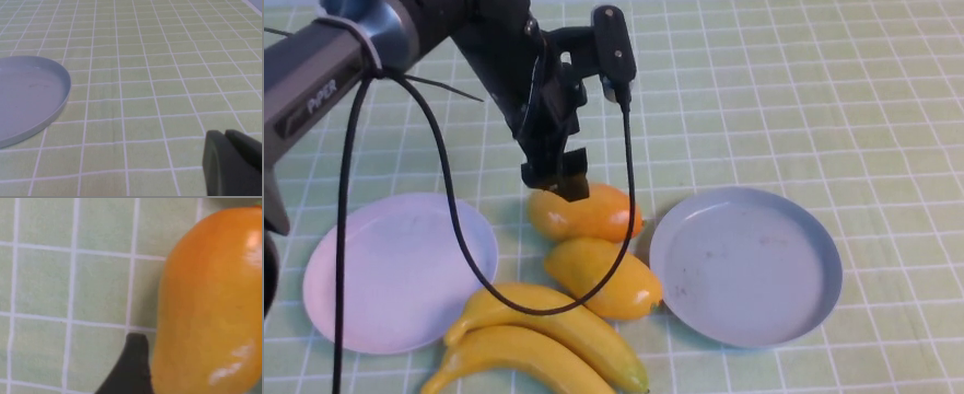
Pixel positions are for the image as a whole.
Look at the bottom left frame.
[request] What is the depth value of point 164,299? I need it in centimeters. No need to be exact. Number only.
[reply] 18
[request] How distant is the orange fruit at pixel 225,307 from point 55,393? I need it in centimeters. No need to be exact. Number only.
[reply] 14
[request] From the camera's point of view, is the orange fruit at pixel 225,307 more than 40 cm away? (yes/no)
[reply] No
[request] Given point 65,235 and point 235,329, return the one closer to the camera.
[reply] point 235,329
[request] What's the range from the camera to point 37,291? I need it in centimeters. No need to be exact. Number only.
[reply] 23
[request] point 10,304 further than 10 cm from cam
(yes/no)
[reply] Yes
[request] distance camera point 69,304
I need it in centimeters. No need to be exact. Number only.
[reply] 22
